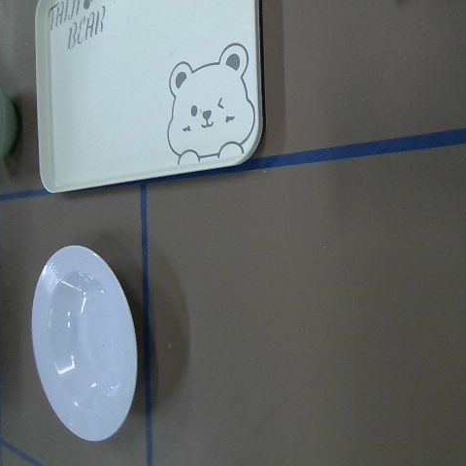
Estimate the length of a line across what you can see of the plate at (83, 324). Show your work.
True size ≈ 21.7 cm
Opposite edges: (72, 245), (96, 440)
Size in the image = √((96 - 72)² + (440 - 245)²) = 196 px
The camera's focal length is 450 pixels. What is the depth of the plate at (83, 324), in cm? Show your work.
Distance = focal length · true size / size in the image = 450 · 21.7 / 196 = 49.8 cm
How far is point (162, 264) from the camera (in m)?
0.473
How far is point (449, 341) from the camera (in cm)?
29.8
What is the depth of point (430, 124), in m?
0.303
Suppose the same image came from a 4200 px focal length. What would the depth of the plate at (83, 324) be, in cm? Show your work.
Distance = focal length · true size / size in the image = 4200 · 21.7 / 196 = 465.0 cm
